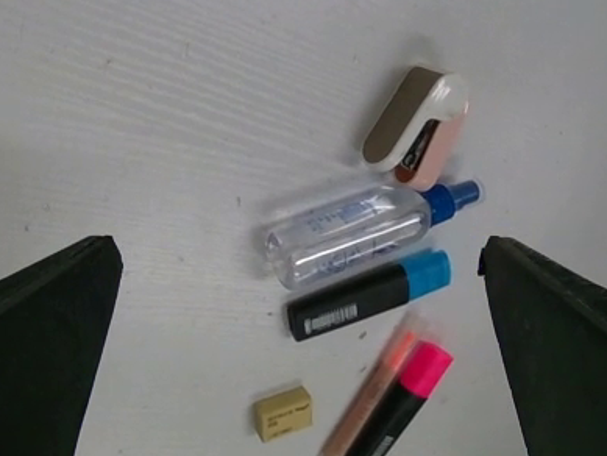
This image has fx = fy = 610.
### Is the point at (200, 389) nearer to the point the photo was taken from than the point at (570, 213)? (yes/no)
Yes

### Between the point at (539, 397) and the point at (425, 167), which is further from where the shot was taken?
point at (425, 167)

### Please tell me whether the point at (347, 133) or the point at (83, 311) is farther from the camera.
point at (347, 133)

